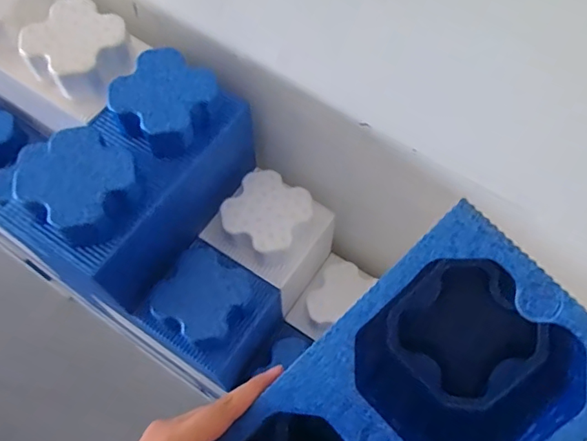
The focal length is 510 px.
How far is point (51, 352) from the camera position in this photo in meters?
1.608

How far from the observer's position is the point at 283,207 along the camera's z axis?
2.436ft

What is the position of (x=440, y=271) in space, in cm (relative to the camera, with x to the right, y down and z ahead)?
(12.9, 4.6, 44.5)

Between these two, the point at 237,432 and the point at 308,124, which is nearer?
the point at 237,432

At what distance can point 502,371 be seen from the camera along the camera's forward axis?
422 mm

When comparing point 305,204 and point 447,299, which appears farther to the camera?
point 305,204

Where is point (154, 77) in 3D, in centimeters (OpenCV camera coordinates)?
(-17.3, -17.5, 64.5)

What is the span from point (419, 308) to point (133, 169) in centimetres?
35.5

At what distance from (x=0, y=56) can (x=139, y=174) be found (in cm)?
32.7

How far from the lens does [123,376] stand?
1.610 metres

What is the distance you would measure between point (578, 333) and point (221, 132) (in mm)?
496

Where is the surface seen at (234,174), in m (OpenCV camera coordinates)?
(-0.087, -0.067, 0.762)

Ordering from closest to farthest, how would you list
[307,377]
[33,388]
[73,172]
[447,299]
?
1. [307,377]
2. [447,299]
3. [73,172]
4. [33,388]

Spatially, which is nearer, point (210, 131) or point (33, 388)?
point (210, 131)

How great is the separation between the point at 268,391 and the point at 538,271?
191 millimetres

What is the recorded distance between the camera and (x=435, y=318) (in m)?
0.446

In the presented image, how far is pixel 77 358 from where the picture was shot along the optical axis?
1616 mm

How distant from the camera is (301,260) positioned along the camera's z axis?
0.746m

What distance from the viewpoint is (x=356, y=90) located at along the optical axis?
0.677 metres

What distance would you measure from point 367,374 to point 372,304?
94 millimetres

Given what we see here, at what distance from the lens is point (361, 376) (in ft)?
1.239

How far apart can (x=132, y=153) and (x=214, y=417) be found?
1.168 feet

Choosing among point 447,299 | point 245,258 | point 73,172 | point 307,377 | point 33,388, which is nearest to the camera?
point 307,377
